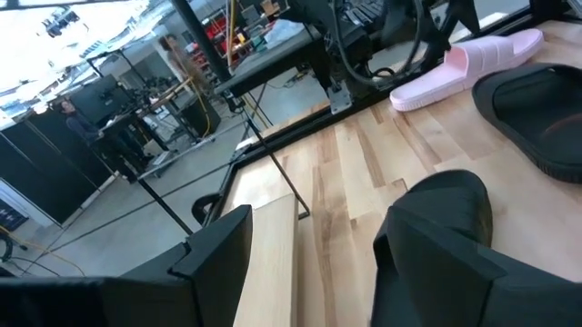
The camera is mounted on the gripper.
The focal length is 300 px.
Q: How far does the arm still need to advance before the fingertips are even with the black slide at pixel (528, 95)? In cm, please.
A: Along the tool axis, the black slide at pixel (528, 95) sits beyond the tool tip by 26.5cm.
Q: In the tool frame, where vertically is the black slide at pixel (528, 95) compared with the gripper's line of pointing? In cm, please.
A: In the wrist view, the vertical jog that puts the tool tip in line with the black slide at pixel (528, 95) is 1.6cm up.
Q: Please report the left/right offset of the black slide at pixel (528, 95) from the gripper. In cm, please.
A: The off-center distance of the black slide at pixel (528, 95) from the gripper centerline is 27.3cm right.
